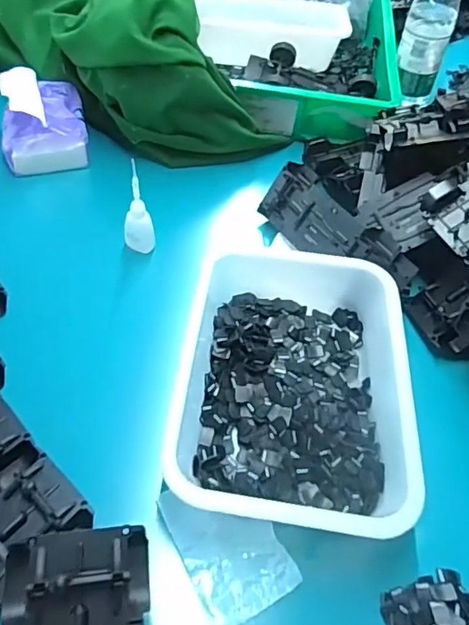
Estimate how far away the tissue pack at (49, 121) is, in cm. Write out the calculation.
Opposite edges: (29, 68), (29, 176)
True span ≈ 14.1 cm
Span in pixels = 176 − 68 = 108 px
Focal length ≈ 520 px
Distance = focal length × true span ÷ span in pixels = 520 × 14.1 ÷ 108 = 67.9 cm
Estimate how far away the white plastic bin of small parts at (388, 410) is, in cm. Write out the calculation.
Opposite edges: (292, 250), (294, 526)
True span ≈ 24.1 cm
Span in pixels = √((294 − 292)² + (526 − 250)²) = 276 px
Distance = focal length × true span ÷ span in pixels = 520 × 24.1 ÷ 276 = 45.4 cm
